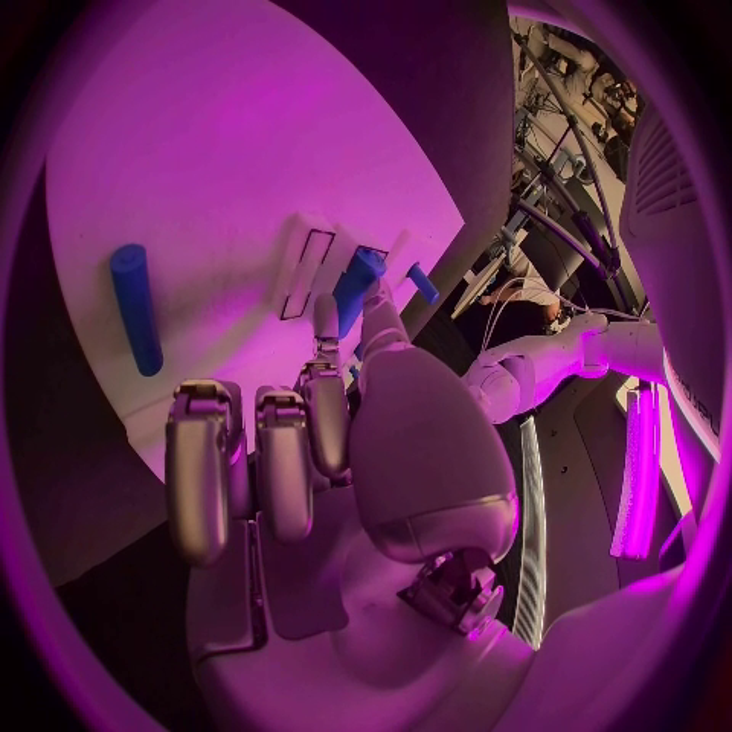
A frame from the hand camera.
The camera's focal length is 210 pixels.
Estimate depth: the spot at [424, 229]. Approximately 7.8 inches.
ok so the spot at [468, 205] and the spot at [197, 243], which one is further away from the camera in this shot The spot at [468, 205] is the farther one.
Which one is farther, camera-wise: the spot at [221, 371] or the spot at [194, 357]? The spot at [221, 371] is farther.
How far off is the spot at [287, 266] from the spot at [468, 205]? About 10.5 inches apart.
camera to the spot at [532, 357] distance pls Roughly 11.6 inches.
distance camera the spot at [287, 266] Roughly 4.3 inches.
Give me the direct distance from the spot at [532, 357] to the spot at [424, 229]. approx 11.2 inches
